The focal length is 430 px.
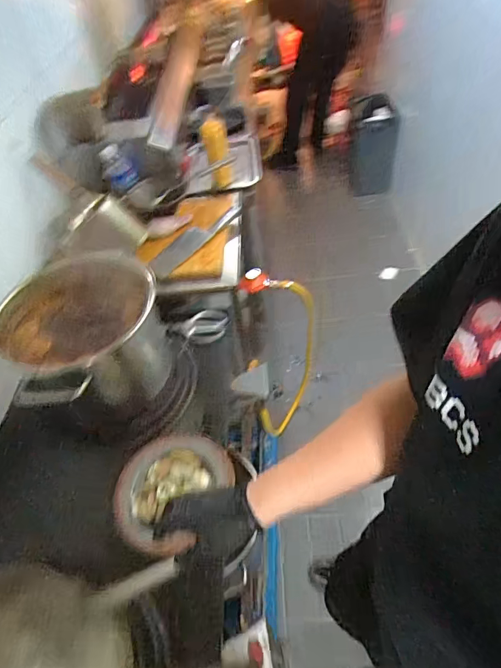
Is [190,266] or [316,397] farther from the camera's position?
[316,397]

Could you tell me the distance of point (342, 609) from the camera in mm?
791

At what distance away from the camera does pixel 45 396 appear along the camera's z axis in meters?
0.724

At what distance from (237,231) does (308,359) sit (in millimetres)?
684

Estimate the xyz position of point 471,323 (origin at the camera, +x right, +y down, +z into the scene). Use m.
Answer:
(0.149, -0.007, 0.292)

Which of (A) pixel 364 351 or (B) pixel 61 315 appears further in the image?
(A) pixel 364 351

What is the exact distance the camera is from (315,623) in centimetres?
123.1

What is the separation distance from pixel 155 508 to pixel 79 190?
2.913 ft

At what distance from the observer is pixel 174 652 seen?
24.73 inches

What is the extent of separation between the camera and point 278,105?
8.566 ft

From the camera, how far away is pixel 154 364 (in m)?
0.962

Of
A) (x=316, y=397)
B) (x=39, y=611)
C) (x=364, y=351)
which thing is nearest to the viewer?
(x=39, y=611)

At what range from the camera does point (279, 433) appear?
1531 mm

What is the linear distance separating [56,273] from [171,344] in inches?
12.00

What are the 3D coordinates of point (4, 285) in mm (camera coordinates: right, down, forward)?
(-742, -146, 1311)

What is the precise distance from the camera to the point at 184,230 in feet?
3.982

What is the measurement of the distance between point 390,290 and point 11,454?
174.8 cm

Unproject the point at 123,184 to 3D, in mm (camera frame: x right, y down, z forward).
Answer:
(-373, -438, 1274)

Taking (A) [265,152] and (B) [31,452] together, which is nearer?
(B) [31,452]

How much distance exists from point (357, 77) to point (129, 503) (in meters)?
2.548

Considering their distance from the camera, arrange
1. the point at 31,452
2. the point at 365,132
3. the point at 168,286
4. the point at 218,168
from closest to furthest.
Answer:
the point at 31,452 → the point at 168,286 → the point at 218,168 → the point at 365,132

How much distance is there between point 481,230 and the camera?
36.8 centimetres

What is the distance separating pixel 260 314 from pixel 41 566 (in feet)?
3.796
